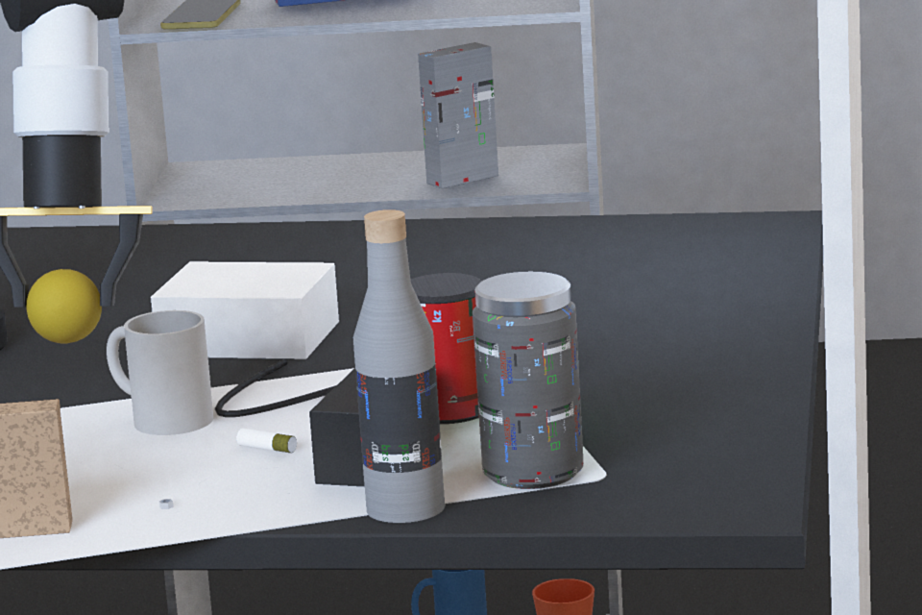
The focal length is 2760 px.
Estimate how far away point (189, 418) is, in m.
2.287
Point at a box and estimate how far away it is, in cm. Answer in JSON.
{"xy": [256, 306], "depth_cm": 245.2}
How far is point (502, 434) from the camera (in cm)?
210.5
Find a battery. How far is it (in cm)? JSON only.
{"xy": [267, 440], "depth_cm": 222.9}
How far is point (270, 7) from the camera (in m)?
3.603
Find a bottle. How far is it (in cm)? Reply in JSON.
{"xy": [397, 383], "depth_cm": 203.5}
